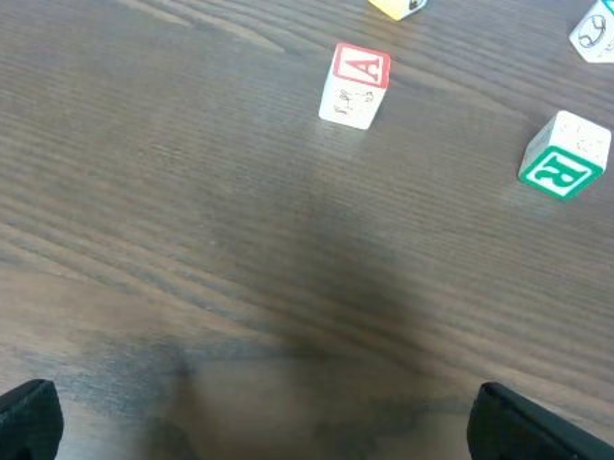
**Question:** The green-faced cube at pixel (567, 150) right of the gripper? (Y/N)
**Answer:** Y

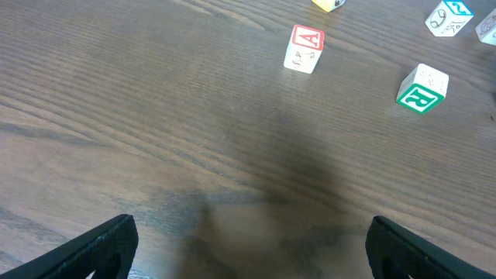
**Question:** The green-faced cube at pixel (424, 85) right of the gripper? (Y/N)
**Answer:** Y

